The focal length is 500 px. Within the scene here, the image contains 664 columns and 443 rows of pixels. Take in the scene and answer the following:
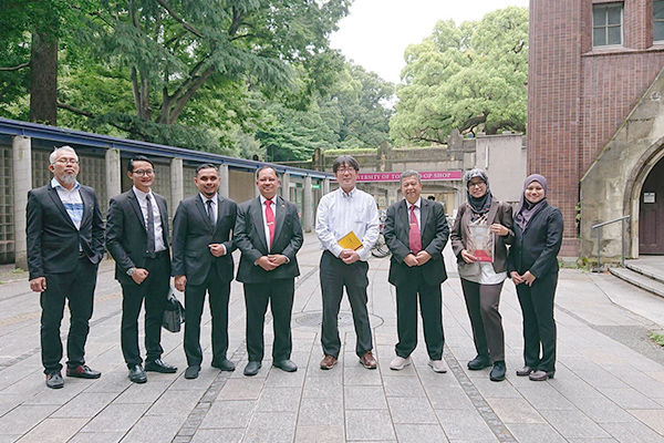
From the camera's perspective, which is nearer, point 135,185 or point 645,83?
point 135,185

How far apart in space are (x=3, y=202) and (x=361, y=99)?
5448 cm

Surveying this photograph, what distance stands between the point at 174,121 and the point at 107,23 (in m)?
5.38

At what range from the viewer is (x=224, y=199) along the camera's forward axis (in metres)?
4.62

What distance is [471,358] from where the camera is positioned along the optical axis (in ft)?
16.3

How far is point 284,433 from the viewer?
3.25 meters

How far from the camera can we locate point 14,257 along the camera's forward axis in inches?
449

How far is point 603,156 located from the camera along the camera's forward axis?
11.7 meters

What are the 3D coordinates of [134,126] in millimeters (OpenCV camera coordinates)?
(-6937, -3323, 17469)

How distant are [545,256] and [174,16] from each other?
15.9m

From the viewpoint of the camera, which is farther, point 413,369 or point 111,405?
point 413,369

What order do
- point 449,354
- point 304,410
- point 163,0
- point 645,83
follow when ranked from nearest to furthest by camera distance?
point 304,410, point 449,354, point 645,83, point 163,0

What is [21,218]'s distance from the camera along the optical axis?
34.4 feet

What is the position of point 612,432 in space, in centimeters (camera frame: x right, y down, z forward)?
(185, 139, 329)

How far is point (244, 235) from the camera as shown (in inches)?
176

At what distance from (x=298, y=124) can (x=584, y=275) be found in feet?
124

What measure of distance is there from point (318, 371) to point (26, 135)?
9365 millimetres

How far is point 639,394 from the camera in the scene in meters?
4.00

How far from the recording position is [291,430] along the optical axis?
3305 mm

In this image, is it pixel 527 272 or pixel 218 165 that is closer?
pixel 527 272

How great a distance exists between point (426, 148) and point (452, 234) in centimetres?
2996

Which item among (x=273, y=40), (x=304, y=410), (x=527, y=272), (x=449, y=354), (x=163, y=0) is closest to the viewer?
(x=304, y=410)

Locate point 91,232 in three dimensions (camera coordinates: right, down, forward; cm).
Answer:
(-210, 9, 434)
